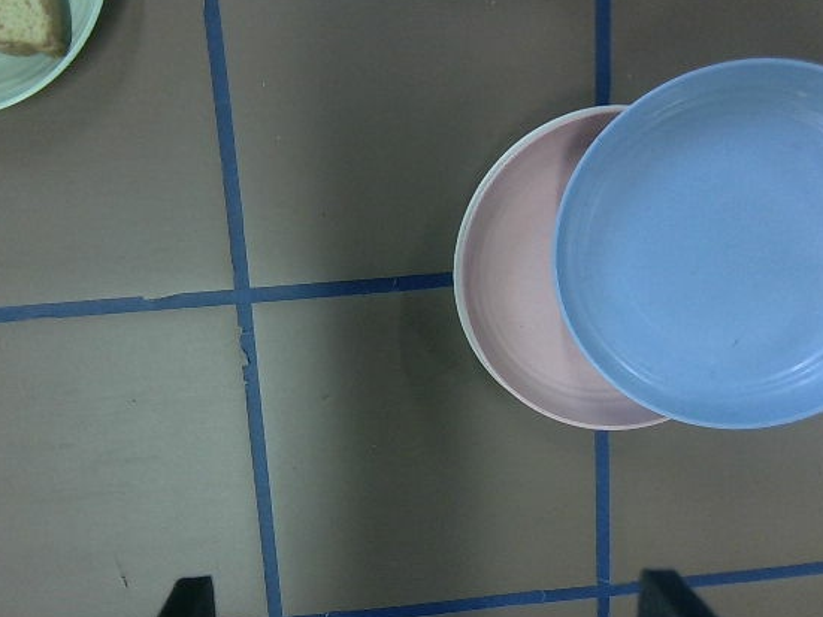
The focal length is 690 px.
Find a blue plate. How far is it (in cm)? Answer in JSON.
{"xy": [698, 251], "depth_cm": 45.9}
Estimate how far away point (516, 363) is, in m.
0.47
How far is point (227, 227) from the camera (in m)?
0.45
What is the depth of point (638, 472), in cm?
50.0
